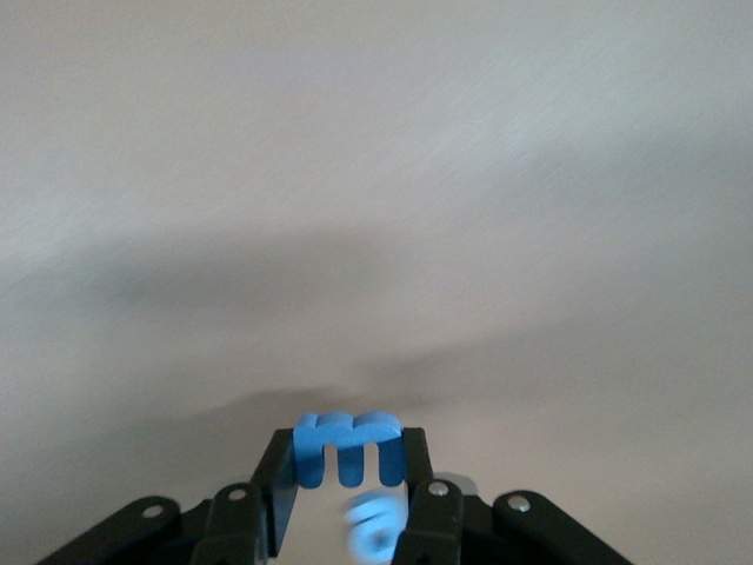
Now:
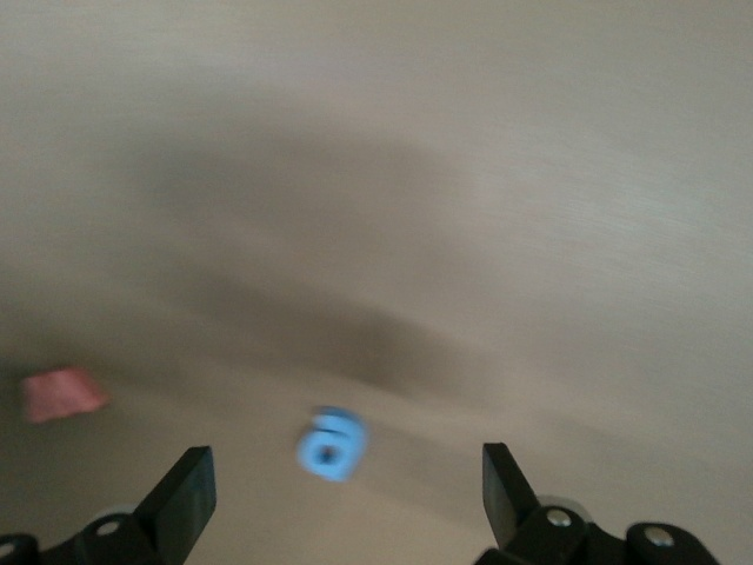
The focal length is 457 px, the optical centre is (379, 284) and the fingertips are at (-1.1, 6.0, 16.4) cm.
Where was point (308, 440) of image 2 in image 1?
[357, 534]
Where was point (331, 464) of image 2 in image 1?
[388, 546]
